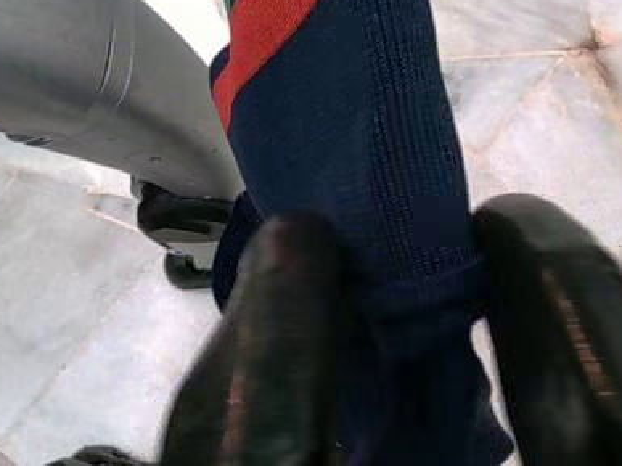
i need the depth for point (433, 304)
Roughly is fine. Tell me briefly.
About 0.08 metres from the camera.
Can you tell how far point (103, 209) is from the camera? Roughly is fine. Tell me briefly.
Somewhere near 0.86 metres.
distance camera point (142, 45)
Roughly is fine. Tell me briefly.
Around 0.32 metres.
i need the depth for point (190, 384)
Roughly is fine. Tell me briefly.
Approximately 0.07 metres.
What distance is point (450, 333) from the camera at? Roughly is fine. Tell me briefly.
Point (450, 333) sits about 0.09 metres away.
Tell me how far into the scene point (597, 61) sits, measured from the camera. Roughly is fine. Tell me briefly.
Its depth is about 0.92 metres.
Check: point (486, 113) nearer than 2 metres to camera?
Yes.
